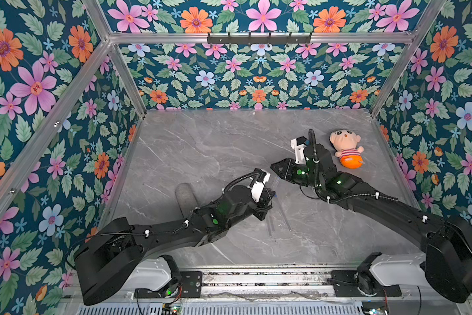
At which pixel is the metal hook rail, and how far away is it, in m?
(211, 41), 0.937 m
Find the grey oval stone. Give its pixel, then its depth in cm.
(185, 196), 91.0 cm
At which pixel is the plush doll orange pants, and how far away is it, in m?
(350, 161), 0.975 m
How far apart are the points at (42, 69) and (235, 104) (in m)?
0.77
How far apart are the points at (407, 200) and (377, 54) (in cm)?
60.5
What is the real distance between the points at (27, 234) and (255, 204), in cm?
60.1
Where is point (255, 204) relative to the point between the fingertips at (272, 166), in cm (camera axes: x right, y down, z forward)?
-6.3, 9.2, -11.8
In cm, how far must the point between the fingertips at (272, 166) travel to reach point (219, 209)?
25.6
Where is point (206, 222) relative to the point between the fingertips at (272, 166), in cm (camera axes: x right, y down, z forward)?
-18.6, 10.9, -21.8
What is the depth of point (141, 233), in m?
0.47
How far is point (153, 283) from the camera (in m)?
0.60
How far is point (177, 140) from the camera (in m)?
1.12
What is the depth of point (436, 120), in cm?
88.5
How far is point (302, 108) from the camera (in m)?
1.26
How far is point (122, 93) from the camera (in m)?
1.11
